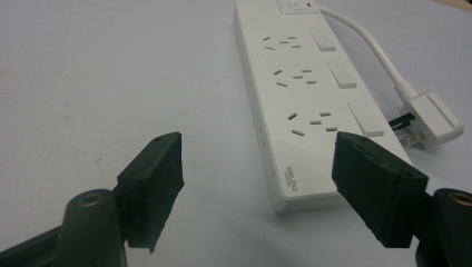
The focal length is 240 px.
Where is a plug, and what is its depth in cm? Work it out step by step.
Location: (436, 127)
Edge pixels: (422, 94), (435, 146)
Size in pixels = √((435 - 422)² + (146 - 94)²) = 54 px
Actual size ≈ 3.7 cm
Distance = focal length · actual size / size in pixels = 240 · 3.7 / 54 = 16.4 cm
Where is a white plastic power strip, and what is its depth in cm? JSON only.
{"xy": [312, 100], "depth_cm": 17.3}
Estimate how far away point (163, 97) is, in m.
0.201
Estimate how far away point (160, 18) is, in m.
0.268
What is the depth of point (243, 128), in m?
0.187
